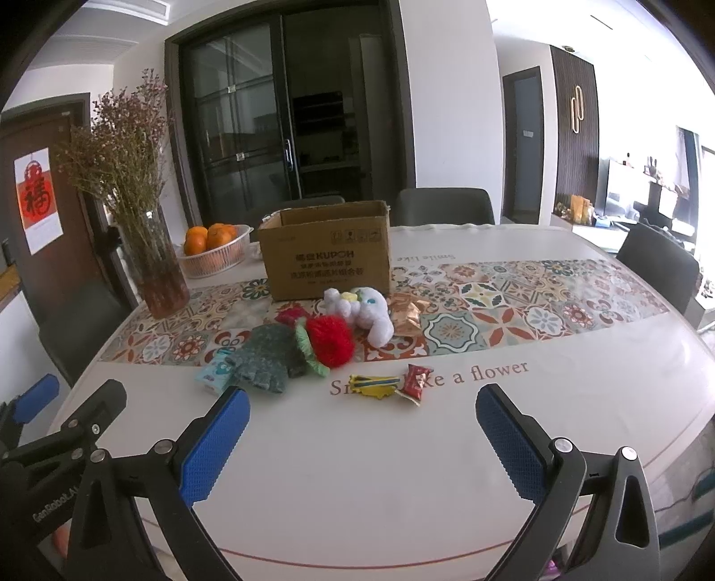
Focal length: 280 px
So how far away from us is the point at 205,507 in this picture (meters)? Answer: approximately 0.204 meters
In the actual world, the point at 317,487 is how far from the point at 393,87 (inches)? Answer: approximately 77.5 inches
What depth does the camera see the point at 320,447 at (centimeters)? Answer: approximately 27.5 centimeters
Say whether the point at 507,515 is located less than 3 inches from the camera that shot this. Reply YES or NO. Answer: NO
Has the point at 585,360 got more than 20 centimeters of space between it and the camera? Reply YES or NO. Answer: YES
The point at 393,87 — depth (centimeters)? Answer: approximately 135.0 centimeters
